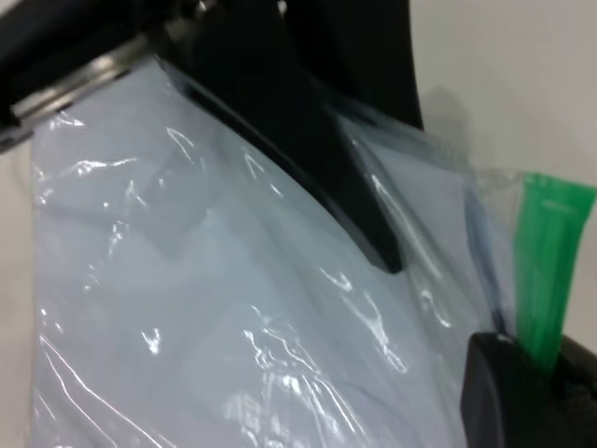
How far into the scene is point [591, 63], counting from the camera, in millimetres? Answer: 231
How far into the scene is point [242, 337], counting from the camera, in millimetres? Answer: 230
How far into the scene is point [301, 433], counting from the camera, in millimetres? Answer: 212
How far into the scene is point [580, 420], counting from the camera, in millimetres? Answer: 101
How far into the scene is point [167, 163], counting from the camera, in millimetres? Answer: 257
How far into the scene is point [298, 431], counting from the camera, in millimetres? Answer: 213
